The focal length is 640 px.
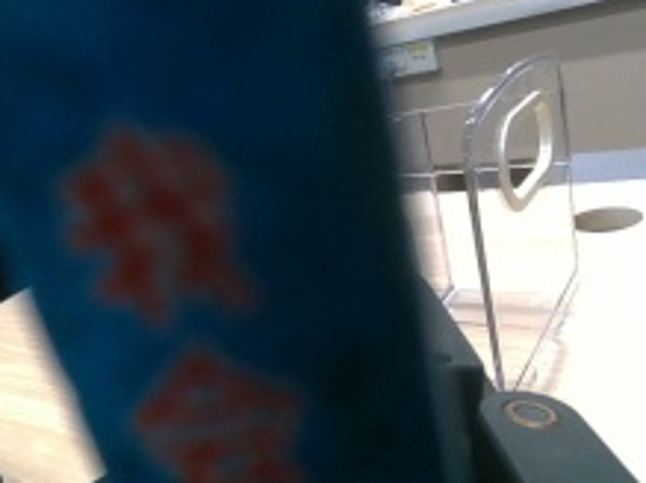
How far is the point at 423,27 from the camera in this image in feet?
5.64

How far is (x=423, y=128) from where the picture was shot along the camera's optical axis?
0.40 metres

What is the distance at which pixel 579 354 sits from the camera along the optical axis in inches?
13.73

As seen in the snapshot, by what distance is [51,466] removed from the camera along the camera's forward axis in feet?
1.16

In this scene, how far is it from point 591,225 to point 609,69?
47.06 inches

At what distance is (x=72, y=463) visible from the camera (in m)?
0.35

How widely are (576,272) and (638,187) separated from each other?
0.620ft

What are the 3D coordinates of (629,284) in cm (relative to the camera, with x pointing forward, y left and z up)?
(40.4, -18.2, -2.6)

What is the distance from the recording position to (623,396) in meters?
0.31

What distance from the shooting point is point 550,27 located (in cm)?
156.8

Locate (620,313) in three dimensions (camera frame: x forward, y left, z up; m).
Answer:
(0.376, -0.165, -0.041)

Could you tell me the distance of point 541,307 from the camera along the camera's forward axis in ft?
1.28

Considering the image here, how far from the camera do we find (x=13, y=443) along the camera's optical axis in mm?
385

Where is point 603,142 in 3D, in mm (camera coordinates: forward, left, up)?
(1610, -660, 233)
